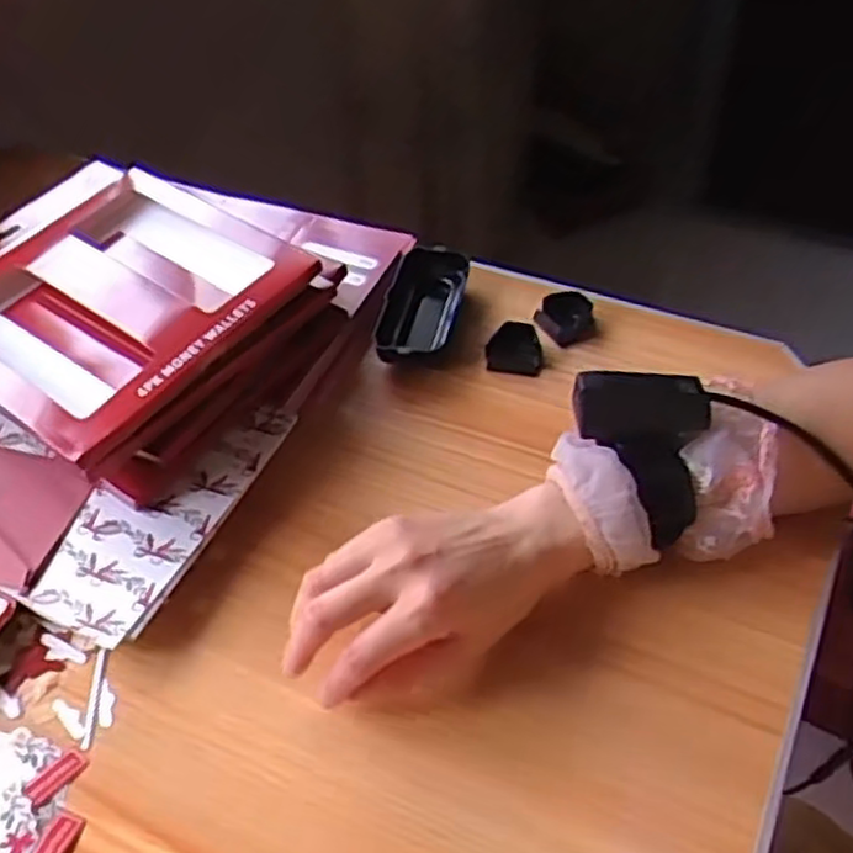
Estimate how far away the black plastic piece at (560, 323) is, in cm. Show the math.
Endpoints: (533, 318), (595, 318)
Actual size ≈ 4.5 cm
Size in the image = 595 − 533 = 62 px
Focal length ≈ 880 px
Distance from the camera = focal length × actual size / size in the image = 880 × 4.5 / 62 = 63.9 cm
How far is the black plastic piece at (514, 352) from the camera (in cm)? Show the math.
Endpoints: (484, 352), (543, 352)
Actual size ≈ 4.1 cm
Size in the image = 543 − 484 = 59 px
Distance from the camera = focal length × actual size / size in the image = 880 × 4.1 / 59 = 61.2 cm
